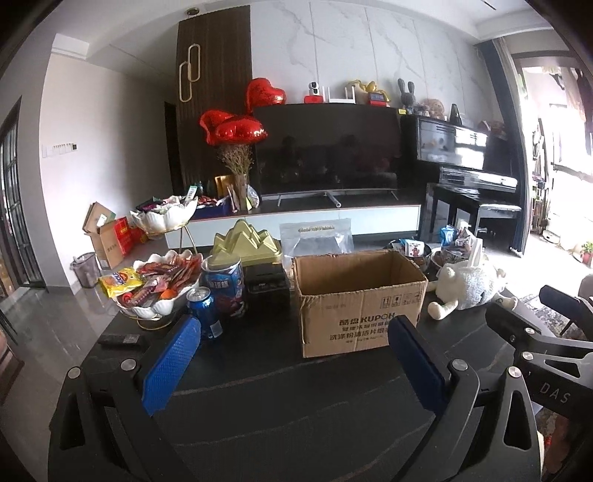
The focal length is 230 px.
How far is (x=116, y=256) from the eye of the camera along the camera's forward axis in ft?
5.894

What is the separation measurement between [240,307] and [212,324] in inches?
3.75

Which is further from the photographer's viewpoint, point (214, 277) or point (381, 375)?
point (214, 277)

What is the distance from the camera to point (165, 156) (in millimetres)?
3092

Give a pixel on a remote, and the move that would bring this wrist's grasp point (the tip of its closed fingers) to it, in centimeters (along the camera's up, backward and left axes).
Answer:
(120, 339), offset (-18.6, -28.8, 43.5)

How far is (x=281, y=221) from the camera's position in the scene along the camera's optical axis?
152.7cm

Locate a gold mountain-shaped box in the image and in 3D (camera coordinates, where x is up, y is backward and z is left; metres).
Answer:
(245,245), at (0.018, -0.595, 0.129)

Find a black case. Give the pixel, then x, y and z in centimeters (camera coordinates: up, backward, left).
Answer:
[267, 287], at (-8.5, -53.1, 6.2)

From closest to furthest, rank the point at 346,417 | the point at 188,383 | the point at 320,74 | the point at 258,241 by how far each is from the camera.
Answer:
1. the point at 346,417
2. the point at 188,383
3. the point at 258,241
4. the point at 320,74

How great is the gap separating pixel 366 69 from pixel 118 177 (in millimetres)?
2845

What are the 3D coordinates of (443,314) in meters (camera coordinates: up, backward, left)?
(-0.148, -0.436, -0.353)

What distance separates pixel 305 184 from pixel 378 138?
708 millimetres

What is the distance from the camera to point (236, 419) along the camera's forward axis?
28.7cm

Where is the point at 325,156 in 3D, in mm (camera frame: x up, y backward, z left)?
(729, -1625, -241)

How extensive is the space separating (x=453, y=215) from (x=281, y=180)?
5.059 ft

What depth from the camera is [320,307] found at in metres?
0.350

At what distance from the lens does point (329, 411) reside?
0.974 ft

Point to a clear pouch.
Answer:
[315,237]

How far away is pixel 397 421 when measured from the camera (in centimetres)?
25.7

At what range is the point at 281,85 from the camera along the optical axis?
145.6 centimetres

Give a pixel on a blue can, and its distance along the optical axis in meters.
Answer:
(206, 313), 0.426 meters

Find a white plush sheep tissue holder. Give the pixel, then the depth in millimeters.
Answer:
[467,284], 433 millimeters

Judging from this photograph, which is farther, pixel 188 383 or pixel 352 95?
pixel 352 95
